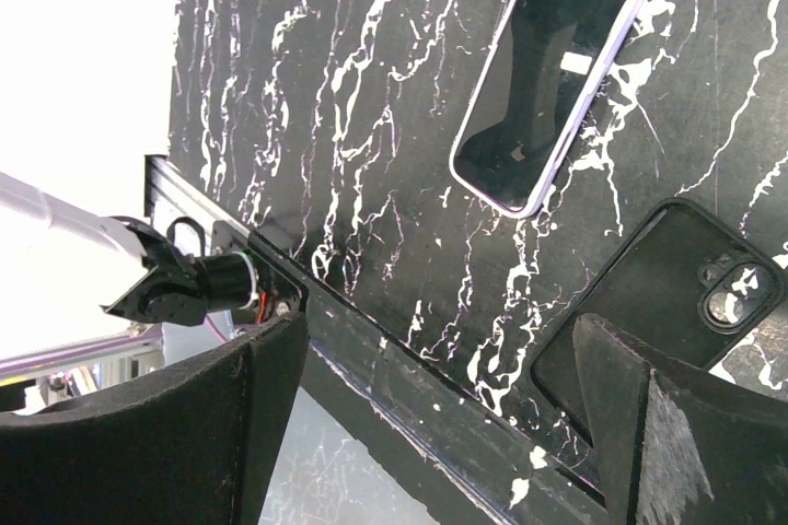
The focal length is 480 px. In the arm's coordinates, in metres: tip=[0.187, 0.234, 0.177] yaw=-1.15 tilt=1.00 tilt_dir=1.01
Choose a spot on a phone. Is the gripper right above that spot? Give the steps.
Phone: pixel (557, 38)
Spot straight below the gripper: (629, 275)
Error right in the picture ≈ -0.040 m
Error up in the picture ≈ 0.135 m
Picture right, in the arm's axes = (cos(yaw), sin(yaw)) = (cos(-1.15), sin(-1.15)) = (0.408, -0.913)
Picture up, in the arm's axes = (-sin(yaw), cos(yaw)) = (0.913, 0.408)
Move = error right * picture right + error up * picture up = -0.040 * (0.408, -0.913) + 0.135 * (0.913, 0.408) = (0.107, 0.092) m
Goal = tip + move = (0.187, 0.234) + (0.107, 0.092) = (0.294, 0.326) m
Distance to move = sqrt(0.107^2 + 0.092^2) = 0.141 m
Lined up (within 0.02 m)? 0.141 >= 0.02, so no
